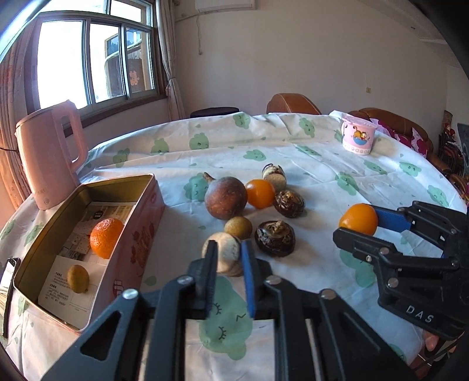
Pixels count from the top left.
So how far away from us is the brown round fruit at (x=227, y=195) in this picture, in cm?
Approx. 18.0 centimeters.
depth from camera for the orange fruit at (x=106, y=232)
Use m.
Approx. 0.146 meters.
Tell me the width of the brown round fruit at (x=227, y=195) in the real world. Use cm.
Approx. 4.5 centimeters.
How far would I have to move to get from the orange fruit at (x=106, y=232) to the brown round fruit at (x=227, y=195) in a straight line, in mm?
Approx. 130 millimeters.
